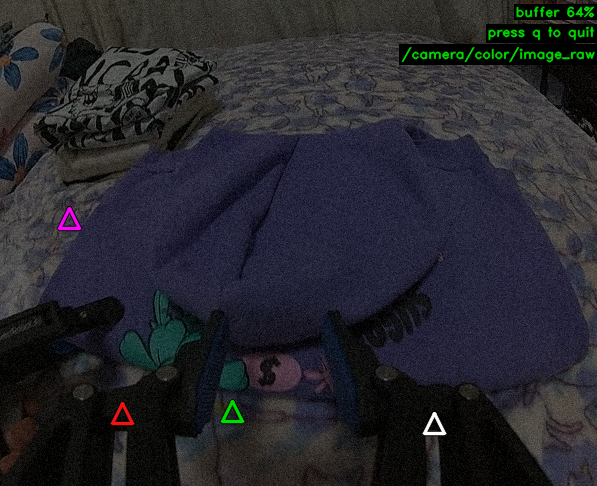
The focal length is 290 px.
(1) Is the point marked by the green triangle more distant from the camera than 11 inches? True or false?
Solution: false
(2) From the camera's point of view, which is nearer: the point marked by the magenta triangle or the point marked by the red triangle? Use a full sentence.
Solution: Of the two, the point marked by the magenta triangle and the point marked by the red triangle, the one nearest the camera is the point marked by the red triangle.
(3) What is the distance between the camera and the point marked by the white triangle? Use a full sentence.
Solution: Judging by eye, the point marked by the white triangle is 2.7 inches from the camera.
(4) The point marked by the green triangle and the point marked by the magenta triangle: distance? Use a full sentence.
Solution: distance from the point marked by the green triangle to the point marked by the magenta triangle is roughly 14.9 inches
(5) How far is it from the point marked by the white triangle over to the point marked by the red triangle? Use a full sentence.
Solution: The point marked by the white triangle and the point marked by the red triangle are 3.7 inches apart.
